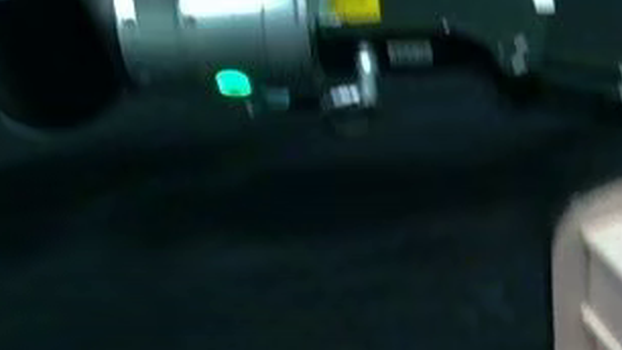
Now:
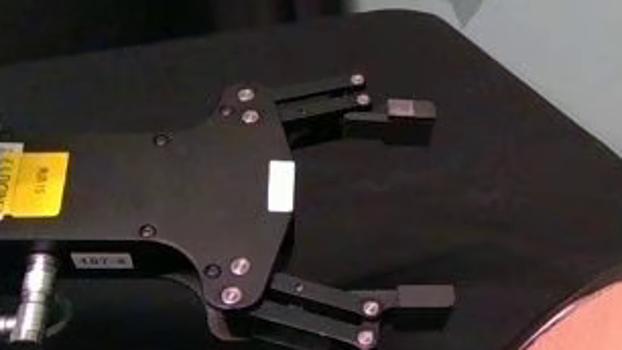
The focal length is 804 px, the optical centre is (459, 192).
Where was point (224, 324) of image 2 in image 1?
[510, 92]
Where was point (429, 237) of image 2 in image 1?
hidden
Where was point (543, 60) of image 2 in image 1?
out of view
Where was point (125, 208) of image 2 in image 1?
[426, 10]
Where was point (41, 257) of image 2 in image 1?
[368, 49]
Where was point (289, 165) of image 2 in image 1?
out of view
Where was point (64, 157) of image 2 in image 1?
out of view
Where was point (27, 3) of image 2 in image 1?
out of view
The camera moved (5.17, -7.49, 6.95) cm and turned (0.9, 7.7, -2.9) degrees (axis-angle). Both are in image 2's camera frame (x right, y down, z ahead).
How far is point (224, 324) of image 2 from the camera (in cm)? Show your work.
Match in image 1: (510, 92)
Lens distortion: small
Without the rotation = (510, 92) rotated by (-0.9, -7.7, 2.9) degrees = (407, 105)
Parallax in y = 105 - 324 = -219 px
Pixels from centre = 105 - 192 = -87 px
Depth = (focal length * move down - pixels from centre * move ahead) / parallax = (804 * (-7.49) - (-87) * 6.95) / (-219) = (-6021.96 - (-604.65)) / (-219) = -5417.31 / (-219) = 24.7 cm
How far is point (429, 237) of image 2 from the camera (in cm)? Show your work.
Match in image 1: hidden, so can't triangulate
Depth by eye ≈ 47.1 cm
